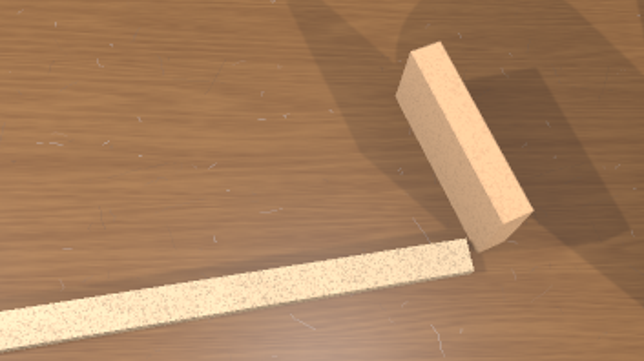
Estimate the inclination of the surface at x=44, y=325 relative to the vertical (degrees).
90
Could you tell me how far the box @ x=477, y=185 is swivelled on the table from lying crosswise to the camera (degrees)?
66
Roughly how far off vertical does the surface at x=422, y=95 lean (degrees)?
1
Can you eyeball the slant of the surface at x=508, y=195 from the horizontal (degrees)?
0
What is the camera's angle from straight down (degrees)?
22
